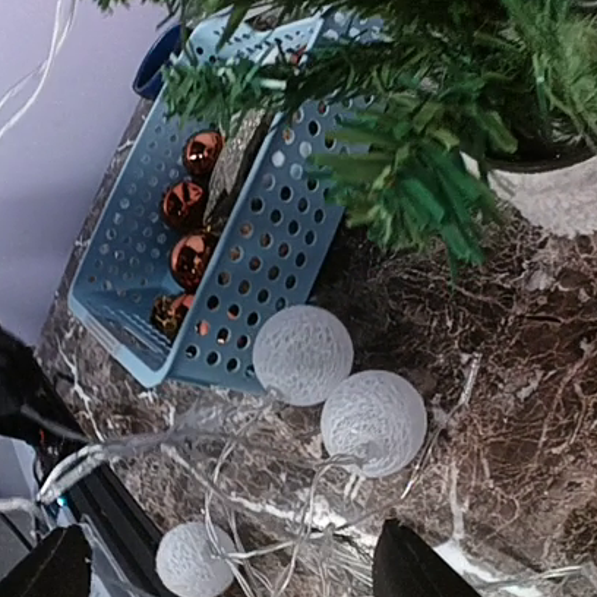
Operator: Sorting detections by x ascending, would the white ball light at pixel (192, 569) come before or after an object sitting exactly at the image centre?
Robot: before
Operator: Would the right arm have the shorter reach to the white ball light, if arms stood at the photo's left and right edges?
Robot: no
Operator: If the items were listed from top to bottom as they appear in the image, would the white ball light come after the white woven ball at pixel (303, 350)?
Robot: yes
